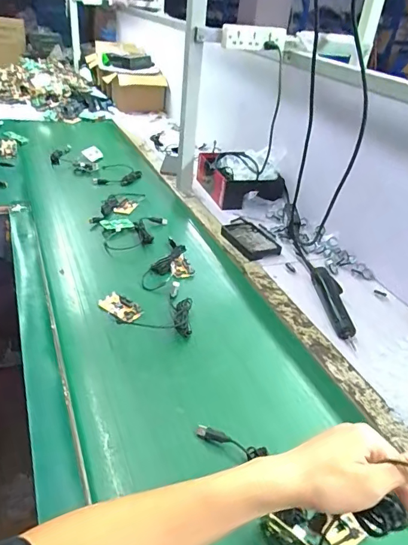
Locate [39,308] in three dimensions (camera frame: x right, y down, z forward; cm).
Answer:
(-31.2, 6.8, 80.0)

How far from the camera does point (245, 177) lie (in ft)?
4.238

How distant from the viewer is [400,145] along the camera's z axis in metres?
0.901

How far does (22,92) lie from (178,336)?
2.051m

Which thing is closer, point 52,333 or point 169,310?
point 52,333

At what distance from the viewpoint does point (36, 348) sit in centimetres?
67.2

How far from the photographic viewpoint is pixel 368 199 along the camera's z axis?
3.348 feet

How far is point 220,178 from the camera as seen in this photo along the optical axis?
1.259 meters

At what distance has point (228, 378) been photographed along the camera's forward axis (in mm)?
692

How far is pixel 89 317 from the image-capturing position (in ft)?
2.603

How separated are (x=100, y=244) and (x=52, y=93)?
151.8 cm

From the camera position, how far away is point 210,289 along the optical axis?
888mm

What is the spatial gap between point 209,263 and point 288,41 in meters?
0.705

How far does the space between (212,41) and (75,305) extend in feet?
2.638

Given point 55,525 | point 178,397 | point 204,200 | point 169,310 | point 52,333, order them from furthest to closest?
point 204,200 > point 169,310 > point 52,333 > point 178,397 > point 55,525

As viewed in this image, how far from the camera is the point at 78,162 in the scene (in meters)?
1.457

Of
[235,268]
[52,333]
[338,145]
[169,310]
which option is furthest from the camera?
[338,145]

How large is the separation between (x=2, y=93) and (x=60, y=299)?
1.915m

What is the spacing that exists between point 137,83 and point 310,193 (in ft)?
4.885

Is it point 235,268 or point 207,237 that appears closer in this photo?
point 235,268

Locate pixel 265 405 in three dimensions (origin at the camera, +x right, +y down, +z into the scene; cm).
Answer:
(9.7, 21.0, 66.6)

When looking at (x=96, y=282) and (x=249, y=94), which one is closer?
(x=96, y=282)

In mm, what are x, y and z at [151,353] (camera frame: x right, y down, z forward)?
(-85, 131, 679)
